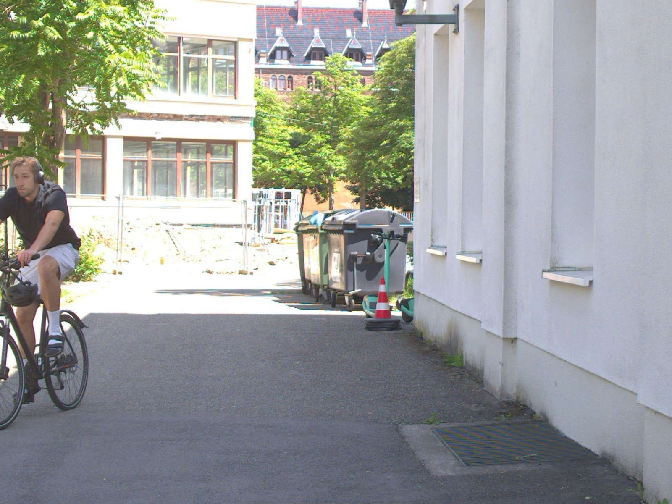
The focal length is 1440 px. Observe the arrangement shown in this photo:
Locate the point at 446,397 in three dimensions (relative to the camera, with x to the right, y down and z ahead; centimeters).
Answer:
(86, 113, 1128)

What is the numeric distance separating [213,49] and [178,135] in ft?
23.7

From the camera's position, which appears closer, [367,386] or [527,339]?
[527,339]

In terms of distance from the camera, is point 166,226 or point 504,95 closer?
point 504,95

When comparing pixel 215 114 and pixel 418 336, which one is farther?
pixel 215 114

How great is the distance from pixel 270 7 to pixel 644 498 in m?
54.2

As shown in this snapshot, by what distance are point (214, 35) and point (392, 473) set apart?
51.9 meters

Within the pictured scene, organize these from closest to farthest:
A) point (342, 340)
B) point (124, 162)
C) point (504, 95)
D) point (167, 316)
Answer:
point (504, 95)
point (342, 340)
point (167, 316)
point (124, 162)

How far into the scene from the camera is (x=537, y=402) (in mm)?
10299

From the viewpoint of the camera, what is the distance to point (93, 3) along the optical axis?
2587 cm

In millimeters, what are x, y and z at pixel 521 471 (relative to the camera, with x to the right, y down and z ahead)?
(1048, 1229, 8160)

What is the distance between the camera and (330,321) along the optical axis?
1827 cm

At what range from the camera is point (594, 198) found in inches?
373

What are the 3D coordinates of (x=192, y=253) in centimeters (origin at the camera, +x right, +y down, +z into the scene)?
(-459, 5, 4587)

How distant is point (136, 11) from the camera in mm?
25075

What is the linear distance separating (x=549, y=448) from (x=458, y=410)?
1.70m

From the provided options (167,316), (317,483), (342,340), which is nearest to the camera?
(317,483)

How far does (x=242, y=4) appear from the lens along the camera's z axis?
195 ft

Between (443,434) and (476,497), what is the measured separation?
2.00 metres

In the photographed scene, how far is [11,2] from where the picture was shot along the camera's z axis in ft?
103

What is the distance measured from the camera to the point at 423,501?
7389 mm

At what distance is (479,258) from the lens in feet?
42.6

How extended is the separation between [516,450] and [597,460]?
0.62 metres
